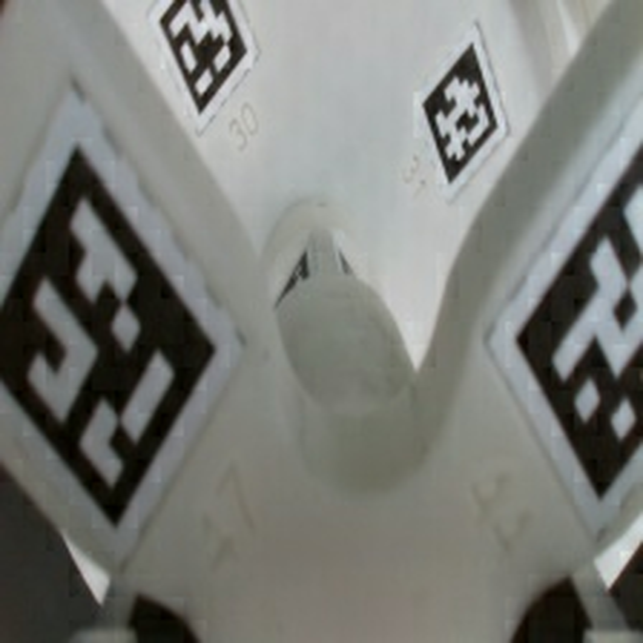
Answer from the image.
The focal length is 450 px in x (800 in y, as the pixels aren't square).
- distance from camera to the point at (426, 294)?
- 171 mm
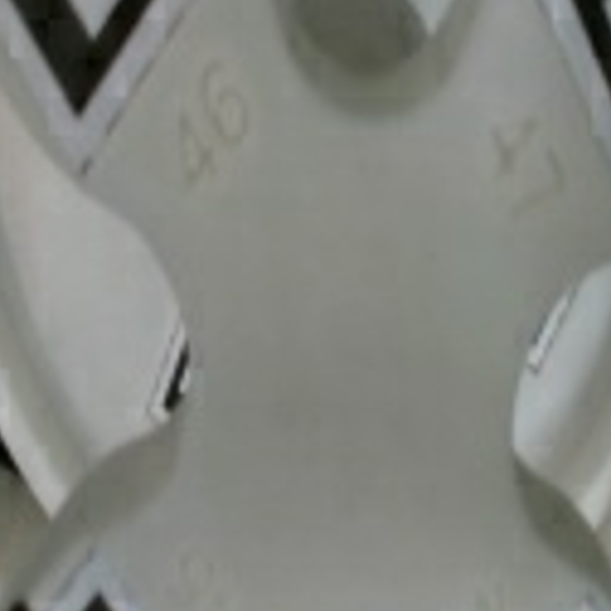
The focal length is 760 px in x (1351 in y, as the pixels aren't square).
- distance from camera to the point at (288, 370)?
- 93 mm
